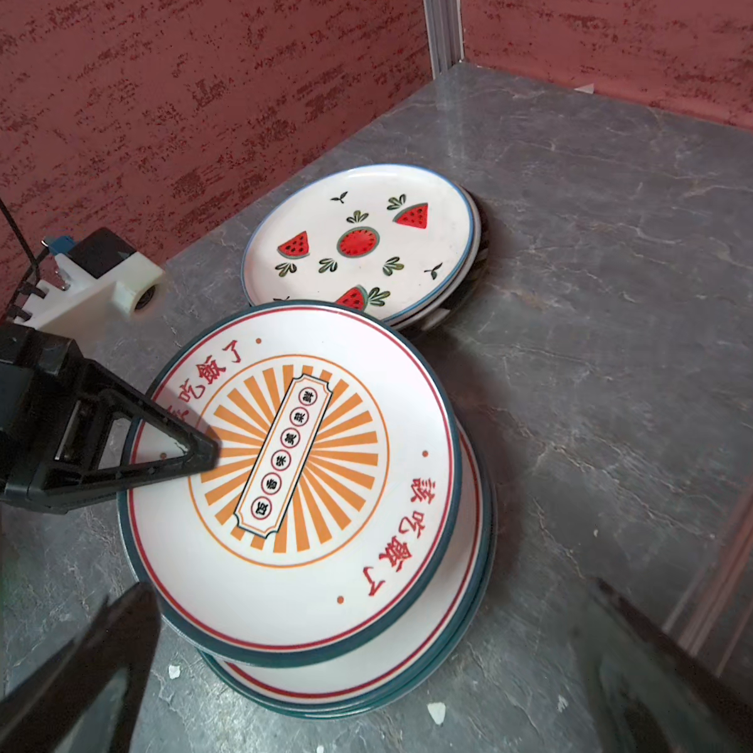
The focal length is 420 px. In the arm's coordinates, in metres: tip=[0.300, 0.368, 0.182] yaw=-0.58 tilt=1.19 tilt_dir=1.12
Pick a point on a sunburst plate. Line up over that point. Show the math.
Sunburst plate: at (305, 496)
Spot straight below the gripper: (448, 685)
Error right in the image ≈ -0.057 m
Error up in the image ≈ 0.073 m
Image right, in the arm's axes = (cos(yaw), sin(yaw)) = (cos(-0.58), sin(-0.58)) = (0.836, -0.548)
Image up, in the arm's axes = (-sin(yaw), cos(yaw)) = (0.548, 0.836)
Move = error right · image right + error up · image up = -0.057 · (0.836, -0.548) + 0.073 · (0.548, 0.836) = (-0.008, 0.092) m
New position = tip + move = (0.300, 0.368) + (-0.008, 0.092) = (0.292, 0.460) m
Length of the move = √((-0.008)² + 0.092²) = 0.092 m
Already lined up (within 0.02 m)? 0.092 ≥ 0.02, so no
